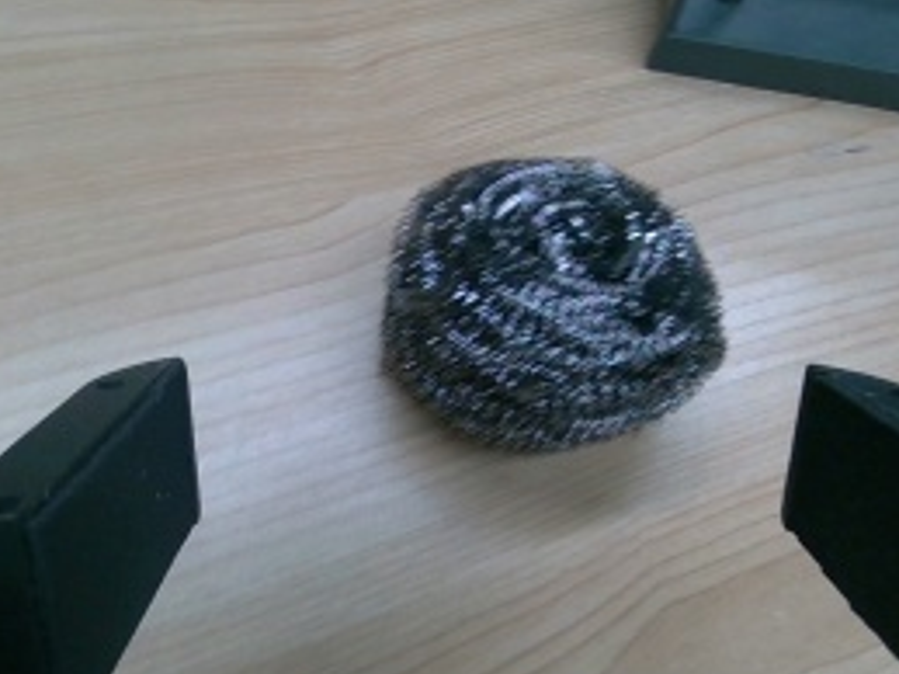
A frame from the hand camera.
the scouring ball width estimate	7 cm.
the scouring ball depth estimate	14 cm.
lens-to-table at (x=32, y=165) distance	19 cm.
